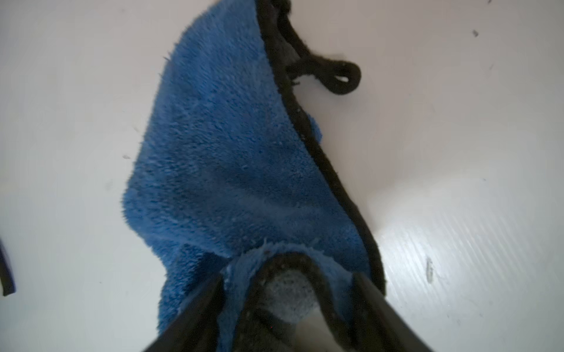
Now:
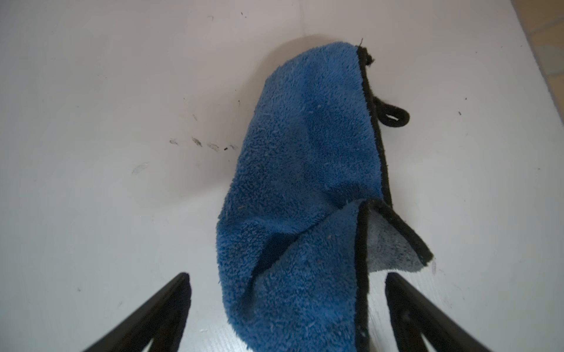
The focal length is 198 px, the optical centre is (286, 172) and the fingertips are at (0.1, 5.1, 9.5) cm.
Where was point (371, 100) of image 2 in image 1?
[283, 69]
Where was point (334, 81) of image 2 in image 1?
[224, 54]
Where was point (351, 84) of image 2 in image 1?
[248, 53]
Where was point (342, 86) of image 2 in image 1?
[237, 59]
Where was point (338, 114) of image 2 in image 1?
[236, 101]
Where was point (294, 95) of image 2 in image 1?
[180, 86]
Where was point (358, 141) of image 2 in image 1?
[270, 133]
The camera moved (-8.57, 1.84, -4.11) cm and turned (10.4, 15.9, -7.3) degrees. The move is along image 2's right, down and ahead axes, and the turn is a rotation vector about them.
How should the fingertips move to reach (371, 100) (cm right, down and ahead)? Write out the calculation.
Same point in image 1: (283, 69)
Lens distortion: small
With the camera's turn undone = (283, 69) rotated by (-10.4, -15.9, 7.3) degrees = (239, 106)
Disparity in x = 239 - 371 = -132 px
Pixels from centre = 239 - 286 = -47 px
Depth = (focal length × move right - pixels from centre × move ahead) / disparity = (198 × (-8.57) - (-47) × (-4.11)) / (-132) = (-1696.86 - 193.17) / (-132) = -1890.03 / (-132) = 14.3 cm
Right of the camera ≈ 6.1 cm
Down from the camera ≈ -4.9 cm
From the fingertips = (right, down, depth) - fingertips = (6.1, -4.9, 14.3) - (0.1, 5.1, 9.5) = (6.0, -10.0, 4.8) cm
Would the fingertips close on that exact spot? no
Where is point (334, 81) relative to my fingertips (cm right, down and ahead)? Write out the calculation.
Same point in image 1: (224, 54)
Lens distortion: small
With the camera's turn undone = (224, 54) rotated by (-10.4, -15.9, 7.3) degrees = (181, 77)
Disparity in x = 181 - 334 = -153 px
Pixels from centre = 181 - 286 = -105 px
Depth = (focal length × move right - pixels from centre × move ahead) / disparity = (198 × (-8.57) - (-105) × (-4.11)) / (-153) = (-1696.86 - 431.55) / (-153) = -2128.41 / (-153) = 13.9 cm
Right of the camera ≈ 3.4 cm
Down from the camera ≈ -6.0 cm
From the fingertips = (right, down, depth) - fingertips = (3.4, -6.0, 13.9) - (0.1, 5.1, 9.5) = (3.3, -11.1, 4.4) cm
Would the fingertips close on that exact spot? no
